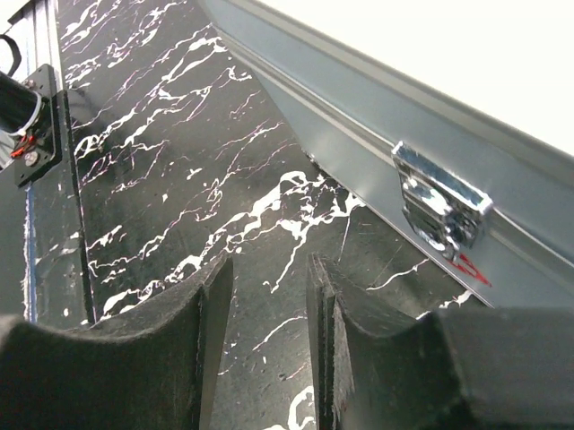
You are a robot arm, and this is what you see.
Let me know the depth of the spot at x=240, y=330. 24.0 cm
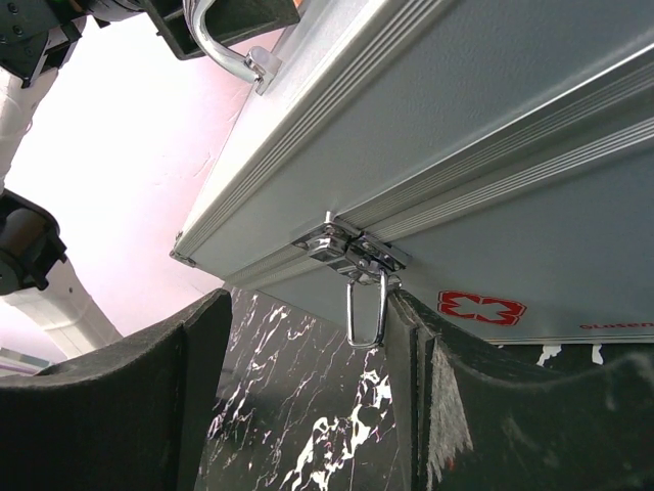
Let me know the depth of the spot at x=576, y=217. 9.7 cm
